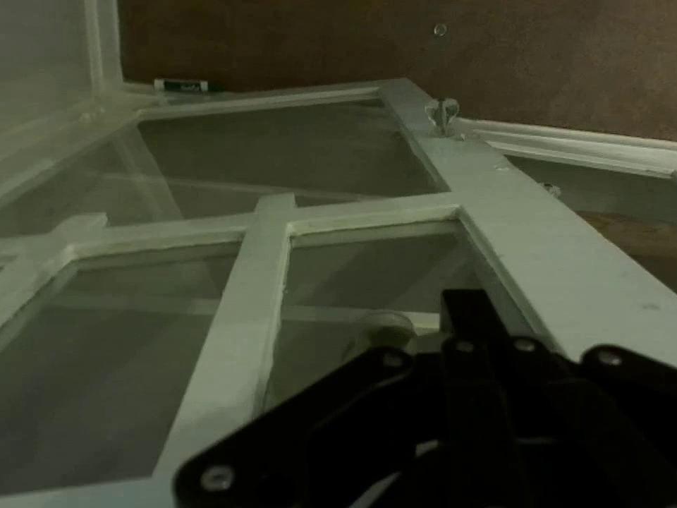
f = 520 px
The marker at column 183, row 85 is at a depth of 38.1 inches.
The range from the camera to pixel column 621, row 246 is 22.1 inches.
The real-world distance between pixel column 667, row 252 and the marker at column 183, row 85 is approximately 32.6 inches.
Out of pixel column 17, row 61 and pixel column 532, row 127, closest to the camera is pixel column 17, row 61.
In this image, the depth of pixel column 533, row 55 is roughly 37.5 inches.
